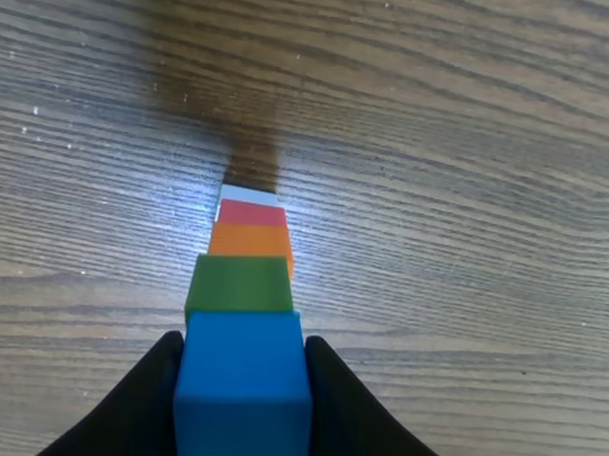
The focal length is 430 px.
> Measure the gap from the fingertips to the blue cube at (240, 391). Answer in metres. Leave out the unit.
0.02
